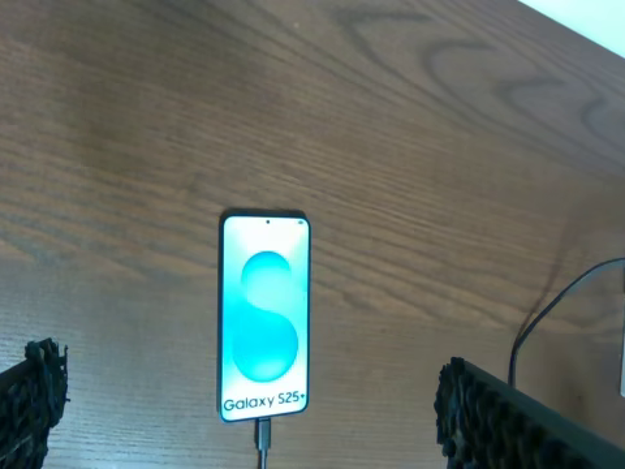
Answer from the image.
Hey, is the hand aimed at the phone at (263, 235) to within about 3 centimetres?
No
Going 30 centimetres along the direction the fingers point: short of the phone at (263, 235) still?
No
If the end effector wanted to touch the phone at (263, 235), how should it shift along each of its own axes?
Right 1.0 centimetres, then down 7.4 centimetres, then forward 22.7 centimetres
